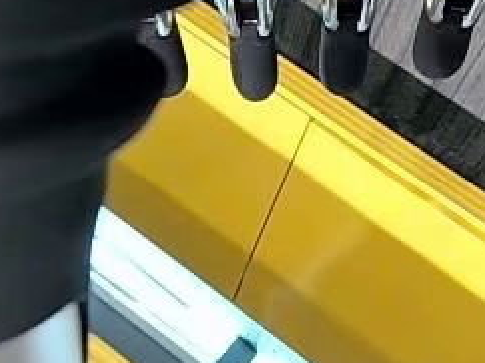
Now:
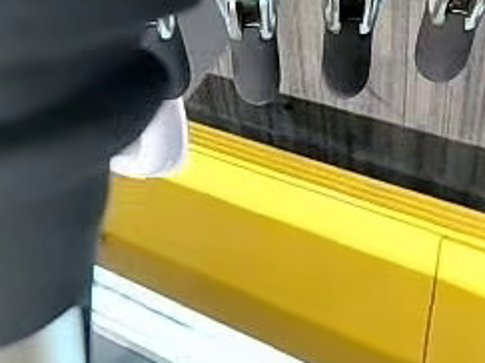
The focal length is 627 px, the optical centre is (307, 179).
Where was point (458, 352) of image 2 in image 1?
[293, 245]
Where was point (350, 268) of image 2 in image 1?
[207, 135]
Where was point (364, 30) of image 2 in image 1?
on the gripper
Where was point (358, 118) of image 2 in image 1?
out of view
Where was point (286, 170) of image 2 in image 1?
hidden
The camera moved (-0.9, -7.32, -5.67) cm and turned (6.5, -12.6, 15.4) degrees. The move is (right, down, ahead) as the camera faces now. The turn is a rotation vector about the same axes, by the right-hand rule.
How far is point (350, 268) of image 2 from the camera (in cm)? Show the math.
Same point in image 1: (207, 135)
Lens distortion: small
Corrected for the turn = (207, 135) rotated by (-6.5, 12.6, -15.4) degrees = (346, 215)
Shift in y = 215 - 268 = -53 px
Pixels from centre = 215 - 179 = 36 px
Depth = (focal length × move down - pixels from centre × move ahead) / shift = (627 × (-7.32) - 36 × (-5.67)) / (-53) = (-4589.64 - (-204.12)) / (-53) = -4385.52 / (-53) = 82.7 cm
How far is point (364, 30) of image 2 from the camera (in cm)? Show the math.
Same point in image 1: it moves with the camera, so can't triangulate
Depth by eye ≈ 17.2 cm
